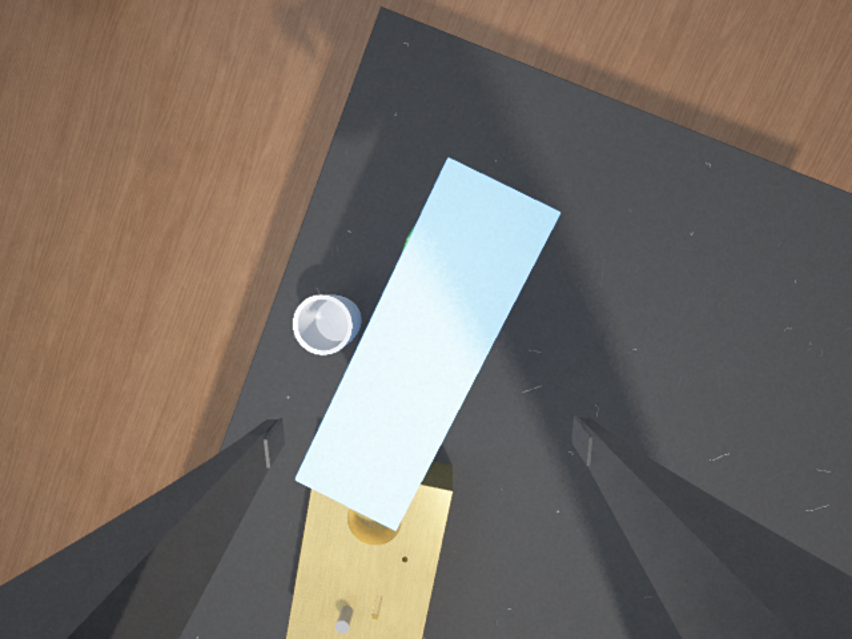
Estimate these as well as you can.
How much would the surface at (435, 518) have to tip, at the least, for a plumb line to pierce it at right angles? 0 deg
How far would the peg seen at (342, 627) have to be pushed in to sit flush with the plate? 0.017 m
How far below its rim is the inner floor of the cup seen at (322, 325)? 0.043 m
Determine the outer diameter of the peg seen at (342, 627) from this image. 0.013 m
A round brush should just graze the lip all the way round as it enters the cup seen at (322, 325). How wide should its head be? 0.045 m
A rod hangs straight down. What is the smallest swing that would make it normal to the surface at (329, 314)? 0 deg
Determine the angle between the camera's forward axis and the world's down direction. 7 deg
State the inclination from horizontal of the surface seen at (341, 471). 0 deg
